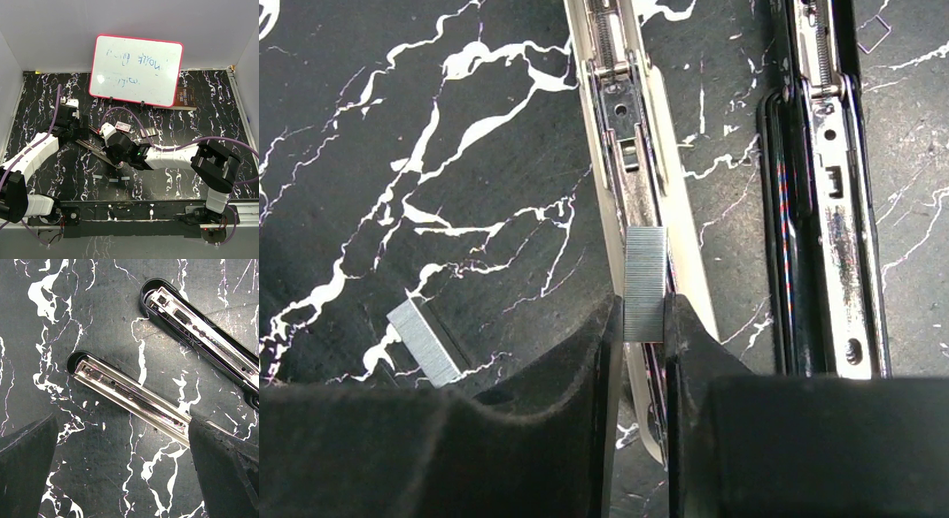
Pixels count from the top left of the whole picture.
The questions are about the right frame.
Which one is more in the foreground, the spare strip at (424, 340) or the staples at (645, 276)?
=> the staples
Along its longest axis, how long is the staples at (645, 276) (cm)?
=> 3 cm
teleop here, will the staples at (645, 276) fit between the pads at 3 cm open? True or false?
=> true
